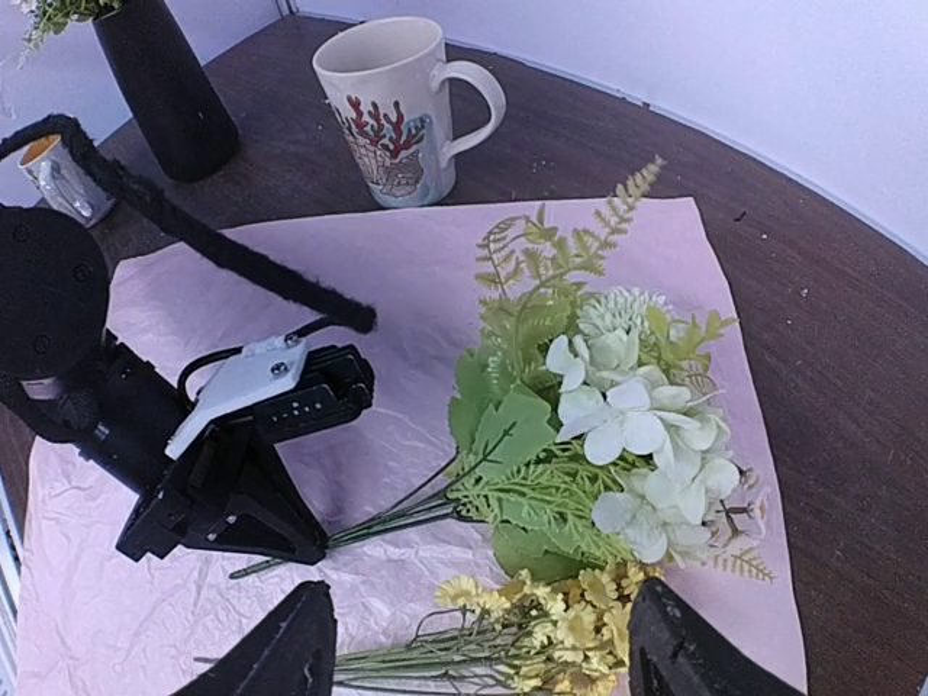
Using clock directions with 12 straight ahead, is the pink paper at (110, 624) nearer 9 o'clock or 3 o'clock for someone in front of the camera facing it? 3 o'clock
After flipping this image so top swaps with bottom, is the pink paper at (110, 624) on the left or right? left
